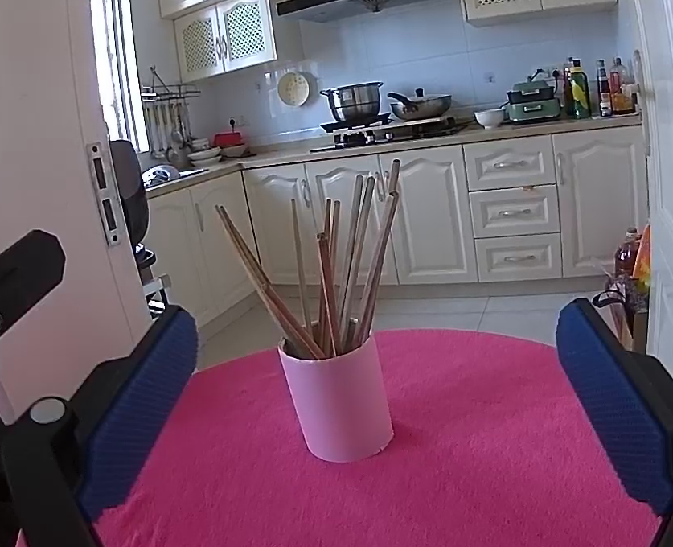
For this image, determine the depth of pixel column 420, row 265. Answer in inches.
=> 94.8
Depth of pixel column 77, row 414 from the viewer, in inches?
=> 3.2
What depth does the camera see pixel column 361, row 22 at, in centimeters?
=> 250.1
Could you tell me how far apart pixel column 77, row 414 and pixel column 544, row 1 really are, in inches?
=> 95.1
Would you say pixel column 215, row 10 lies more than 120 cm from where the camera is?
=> Yes.
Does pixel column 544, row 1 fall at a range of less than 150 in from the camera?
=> Yes.
